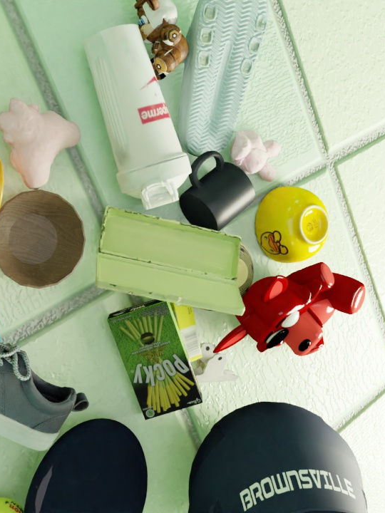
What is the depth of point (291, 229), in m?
0.942
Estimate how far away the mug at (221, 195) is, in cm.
88.6
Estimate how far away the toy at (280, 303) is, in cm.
92.1
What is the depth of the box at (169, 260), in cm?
82.4
